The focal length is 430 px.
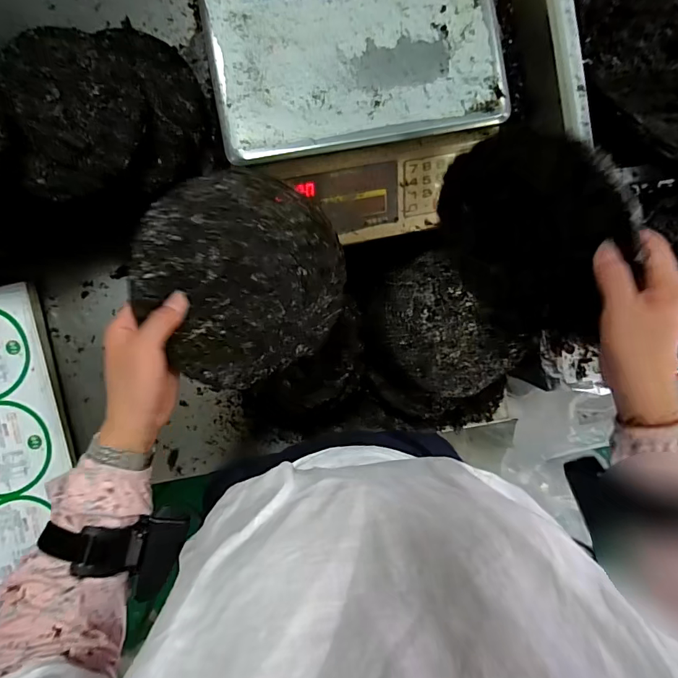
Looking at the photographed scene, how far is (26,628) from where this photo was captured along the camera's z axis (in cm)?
30.9

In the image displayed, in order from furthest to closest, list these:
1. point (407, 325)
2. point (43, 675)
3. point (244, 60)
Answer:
point (407, 325) → point (244, 60) → point (43, 675)

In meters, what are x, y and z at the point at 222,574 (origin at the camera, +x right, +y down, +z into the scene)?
(-0.068, 0.136, 0.254)

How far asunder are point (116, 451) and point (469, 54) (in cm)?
54.6

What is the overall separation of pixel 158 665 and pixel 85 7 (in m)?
0.963

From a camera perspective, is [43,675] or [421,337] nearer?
[43,675]

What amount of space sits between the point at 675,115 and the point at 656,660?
511mm

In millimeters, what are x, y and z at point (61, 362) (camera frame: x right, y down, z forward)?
(-482, 40, 736)

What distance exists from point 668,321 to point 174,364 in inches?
16.12

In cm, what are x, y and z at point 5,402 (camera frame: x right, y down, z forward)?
(-53.8, 10.1, 68.1)

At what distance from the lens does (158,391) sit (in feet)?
1.211

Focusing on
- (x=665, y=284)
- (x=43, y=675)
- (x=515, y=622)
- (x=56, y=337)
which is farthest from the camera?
(x=56, y=337)

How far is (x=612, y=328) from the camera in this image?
357 millimetres

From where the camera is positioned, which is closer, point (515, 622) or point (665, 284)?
point (515, 622)

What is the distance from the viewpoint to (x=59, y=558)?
33.3 cm

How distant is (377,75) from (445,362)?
0.364 metres

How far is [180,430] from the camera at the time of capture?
758mm

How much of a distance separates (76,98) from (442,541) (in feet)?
2.006

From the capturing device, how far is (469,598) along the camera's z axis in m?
0.214

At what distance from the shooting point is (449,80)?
19.05 inches

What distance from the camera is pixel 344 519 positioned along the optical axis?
0.918 feet

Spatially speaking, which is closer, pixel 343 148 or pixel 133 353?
pixel 133 353

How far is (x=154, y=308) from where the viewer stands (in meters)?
0.382
